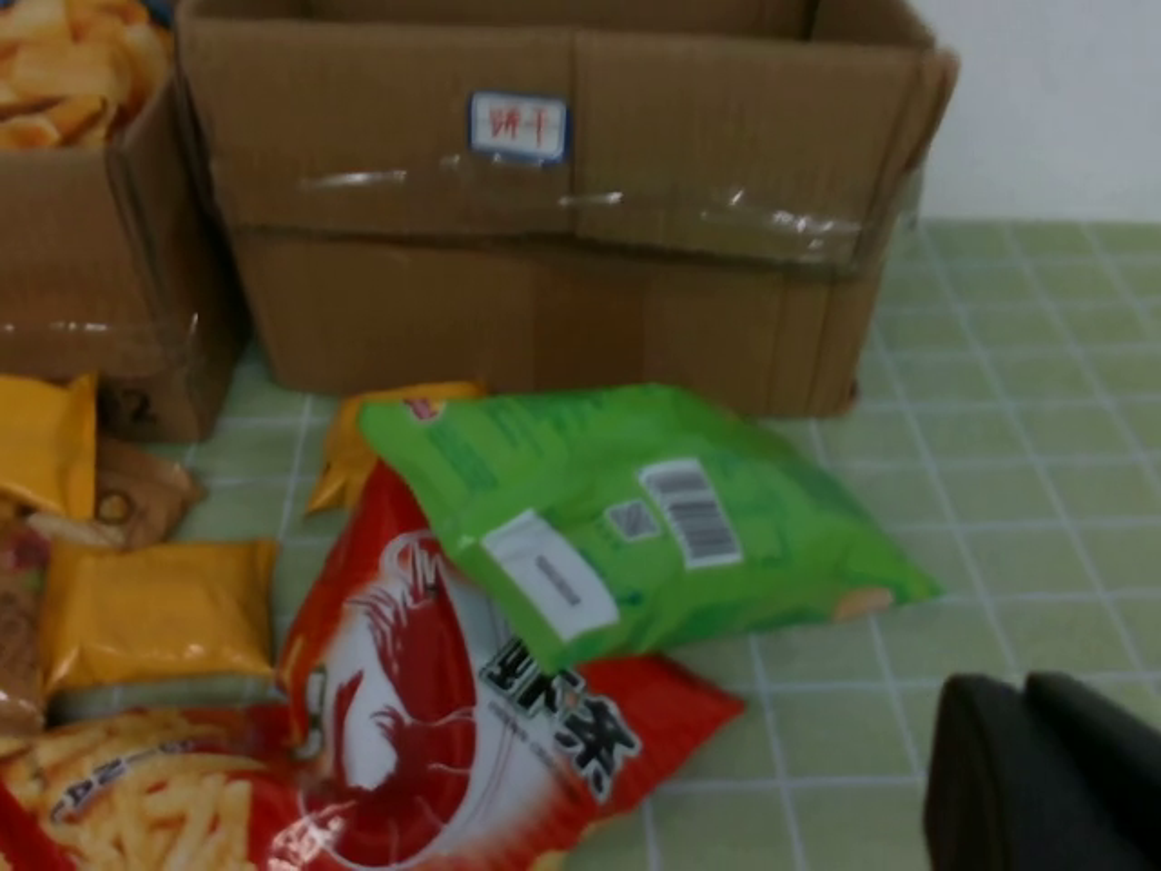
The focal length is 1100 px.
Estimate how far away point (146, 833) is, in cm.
29.6
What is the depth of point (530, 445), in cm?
36.7
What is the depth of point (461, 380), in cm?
51.2
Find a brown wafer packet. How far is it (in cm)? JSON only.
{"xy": [147, 490], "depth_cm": 46.0}
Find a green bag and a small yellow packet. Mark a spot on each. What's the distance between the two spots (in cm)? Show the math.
Green bag: pixel (626, 518), depth ≈ 33.7 cm
Small yellow packet: pixel (164, 612), depth ≈ 40.4 cm
Difference in the image plane ≈ 17.0 cm
Depth difference = 40.4 − 33.7 = 6.7 cm
Straight-line distance = √(difference in the image plane² + depth difference²) = √(17.0² + 6.7²) = 18.3 cm
